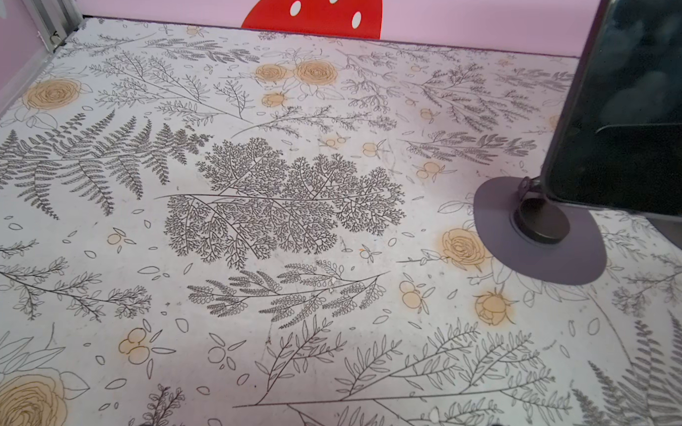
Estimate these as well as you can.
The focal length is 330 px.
**how much deeper in the frame is the point at 218,6 than the phone seen at 680,84
I need it in metres.**
0.232 metres

**From the camera, how far is the point at 420,63? I need it in metres.**
0.350 metres

**Work out how far the point at 326,128 is from the camera's viewpoint. I need it in metres.**
0.273 metres

**Which is further into the scene, the point at 211,127 or the point at 427,30?**
the point at 427,30

